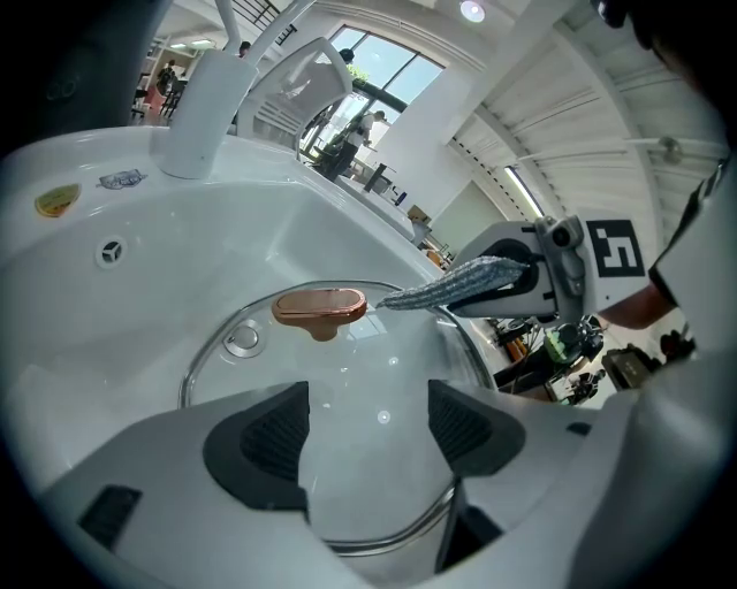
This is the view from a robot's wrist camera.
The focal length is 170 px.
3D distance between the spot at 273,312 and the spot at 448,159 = 184.7 in
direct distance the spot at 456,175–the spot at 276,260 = 180.7 in
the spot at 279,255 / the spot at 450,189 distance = 177.6 in
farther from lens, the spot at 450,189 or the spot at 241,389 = the spot at 450,189
